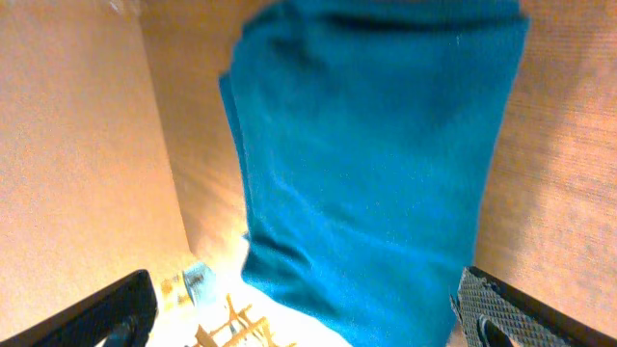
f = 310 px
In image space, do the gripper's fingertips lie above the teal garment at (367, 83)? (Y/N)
N
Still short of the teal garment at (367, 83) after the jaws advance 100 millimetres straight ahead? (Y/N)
N
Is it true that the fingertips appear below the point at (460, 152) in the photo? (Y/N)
Y
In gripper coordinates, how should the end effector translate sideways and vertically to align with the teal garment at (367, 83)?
Right 2.8 centimetres; up 4.6 centimetres
